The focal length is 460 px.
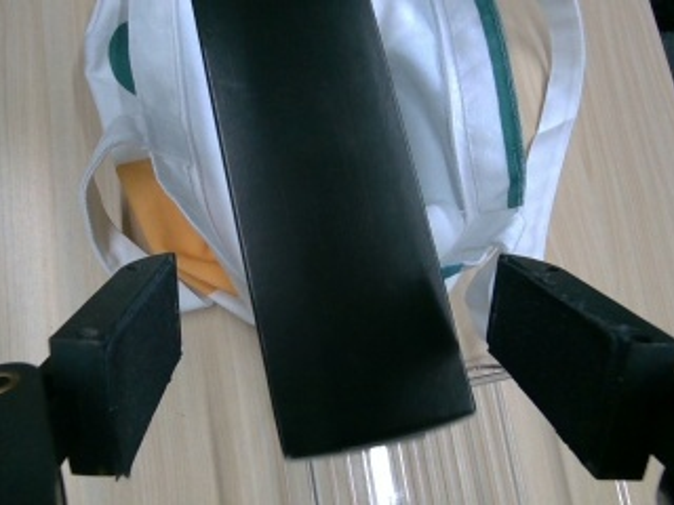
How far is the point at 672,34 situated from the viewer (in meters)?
1.470

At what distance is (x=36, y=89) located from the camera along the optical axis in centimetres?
25.1

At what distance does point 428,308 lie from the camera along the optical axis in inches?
4.43

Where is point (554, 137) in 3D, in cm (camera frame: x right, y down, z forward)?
(16.2, -8.6, 35.8)

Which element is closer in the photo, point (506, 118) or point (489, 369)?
point (506, 118)

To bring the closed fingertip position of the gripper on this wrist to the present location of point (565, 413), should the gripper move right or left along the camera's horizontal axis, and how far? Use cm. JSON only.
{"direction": "right", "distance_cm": 4.0}

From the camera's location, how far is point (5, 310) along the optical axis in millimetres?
226

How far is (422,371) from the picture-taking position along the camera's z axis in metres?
0.109

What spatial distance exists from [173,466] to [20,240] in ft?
0.488

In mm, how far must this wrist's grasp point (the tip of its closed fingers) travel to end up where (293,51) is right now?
59

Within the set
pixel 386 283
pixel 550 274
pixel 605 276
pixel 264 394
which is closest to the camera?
pixel 550 274

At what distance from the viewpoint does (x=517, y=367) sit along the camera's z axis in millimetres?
94

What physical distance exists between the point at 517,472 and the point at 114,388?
0.307 meters

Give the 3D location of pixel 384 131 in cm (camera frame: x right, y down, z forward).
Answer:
(1.2, -3.1, 11.8)

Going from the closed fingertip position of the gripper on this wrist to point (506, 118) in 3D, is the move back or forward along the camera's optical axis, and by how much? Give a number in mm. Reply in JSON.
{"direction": "forward", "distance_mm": 127}

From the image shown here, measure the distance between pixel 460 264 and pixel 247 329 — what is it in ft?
0.410

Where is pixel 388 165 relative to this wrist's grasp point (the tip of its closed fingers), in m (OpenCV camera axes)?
(0.015, -0.028, 0.004)

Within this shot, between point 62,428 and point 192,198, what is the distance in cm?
17.8

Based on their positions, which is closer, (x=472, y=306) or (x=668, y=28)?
(x=472, y=306)

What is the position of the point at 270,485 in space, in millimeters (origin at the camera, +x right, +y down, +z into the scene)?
(-37, 130, 253)

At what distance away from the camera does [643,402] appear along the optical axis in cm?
7.1

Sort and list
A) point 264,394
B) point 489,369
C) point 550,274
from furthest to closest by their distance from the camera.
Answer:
point 489,369
point 264,394
point 550,274

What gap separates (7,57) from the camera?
249 mm

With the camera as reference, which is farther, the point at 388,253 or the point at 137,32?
the point at 137,32

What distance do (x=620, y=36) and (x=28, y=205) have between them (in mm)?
477

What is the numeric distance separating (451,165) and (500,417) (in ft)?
0.551

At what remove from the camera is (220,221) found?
238 mm
